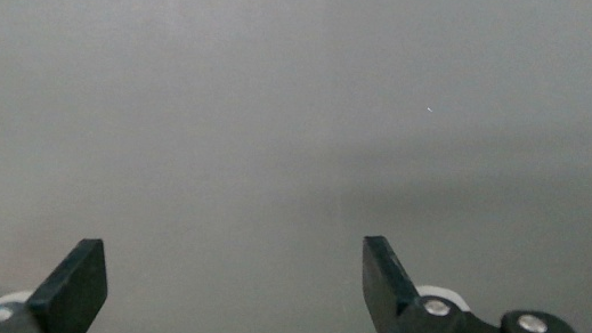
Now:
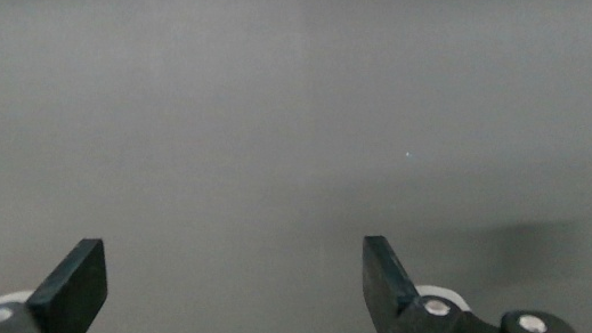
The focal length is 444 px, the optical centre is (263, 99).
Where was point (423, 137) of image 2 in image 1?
[445, 91]
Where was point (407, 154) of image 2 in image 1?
[428, 109]
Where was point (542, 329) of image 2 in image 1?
on the gripper
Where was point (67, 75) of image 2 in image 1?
[83, 27]
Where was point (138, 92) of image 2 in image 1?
[154, 45]
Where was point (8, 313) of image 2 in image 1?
on the gripper
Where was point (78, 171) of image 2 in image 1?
[96, 124]
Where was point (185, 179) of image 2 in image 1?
[202, 132]
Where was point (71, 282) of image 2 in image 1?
on the gripper
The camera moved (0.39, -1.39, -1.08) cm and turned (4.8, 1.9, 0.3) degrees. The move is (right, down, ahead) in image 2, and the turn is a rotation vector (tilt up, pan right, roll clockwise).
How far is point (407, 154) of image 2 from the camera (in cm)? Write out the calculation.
Same point in image 1: (428, 109)
Lens distortion: small
Corrected for the turn = (428, 109) rotated by (-4.8, -1.9, -0.3) degrees = (412, 145)
Parallax in y = 145 - 154 = -9 px, too small to triangulate
Estimated depth ~ 63.3 cm
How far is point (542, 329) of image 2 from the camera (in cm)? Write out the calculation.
Same point in image 1: it moves with the camera, so can't triangulate
Estimated depth ~ 9.4 cm
